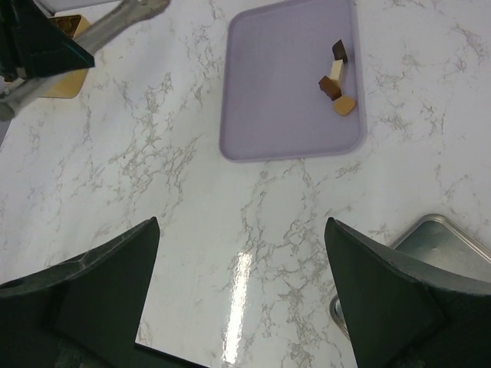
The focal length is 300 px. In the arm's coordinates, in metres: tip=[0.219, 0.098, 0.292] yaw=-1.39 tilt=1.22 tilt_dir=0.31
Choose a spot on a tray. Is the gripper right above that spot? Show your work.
Tray: pixel (278, 116)
Where the gripper would land: (313, 265)
Gap right in the picture ≈ -0.036 m
Gap up in the picture ≈ 0.233 m
Picture right, in the arm's axes = (cos(yaw), sin(yaw)) = (cos(-1.39), sin(-1.39)) = (0.180, -0.984)
Picture up, in the arm's axes = (-sin(yaw), cos(yaw)) = (0.984, 0.180)
Move = gap right × picture right + gap up × picture up = -0.036 × (0.180, -0.984) + 0.233 × (0.984, 0.180) = (0.223, 0.077) m
Target = tip + move = (0.219, 0.098) + (0.223, 0.077) = (0.442, 0.175) m
Distance to move = √(0.223² + 0.077²) = 0.236 m
Lined up (within 0.02 m)? 0.236 ≥ 0.02, so no
